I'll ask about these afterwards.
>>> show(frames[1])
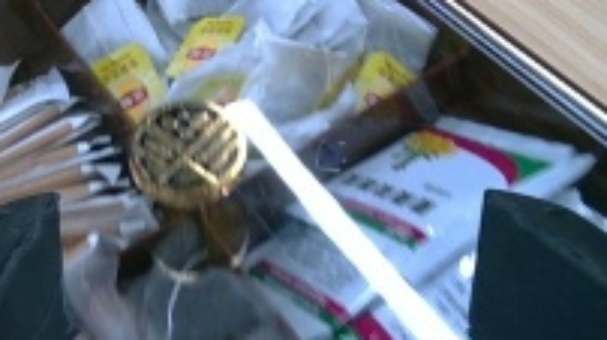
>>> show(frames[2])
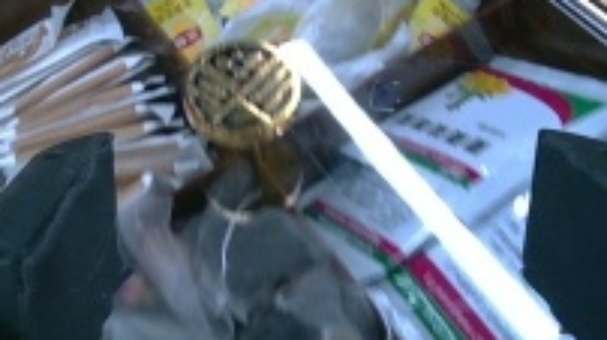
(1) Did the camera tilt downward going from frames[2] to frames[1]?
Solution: No.
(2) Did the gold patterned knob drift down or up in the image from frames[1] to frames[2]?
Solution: Up.
